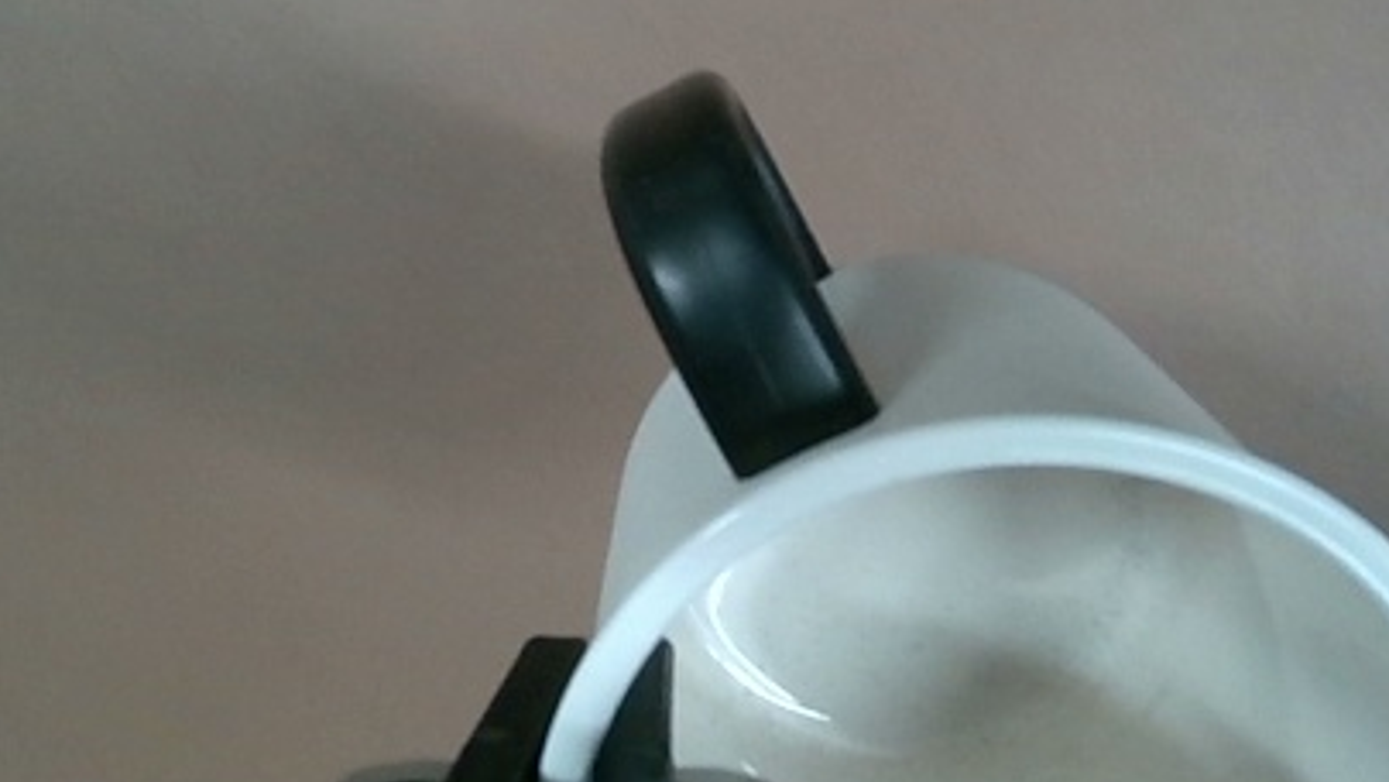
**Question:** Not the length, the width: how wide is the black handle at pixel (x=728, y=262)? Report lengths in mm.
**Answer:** 17

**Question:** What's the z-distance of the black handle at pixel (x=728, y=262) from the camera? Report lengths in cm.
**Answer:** 12.1

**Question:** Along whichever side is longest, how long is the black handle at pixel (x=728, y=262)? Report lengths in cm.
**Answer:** 3.6

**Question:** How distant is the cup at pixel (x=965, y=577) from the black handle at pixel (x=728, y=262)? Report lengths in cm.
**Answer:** 9.5

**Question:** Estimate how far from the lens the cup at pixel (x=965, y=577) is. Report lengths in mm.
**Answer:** 195

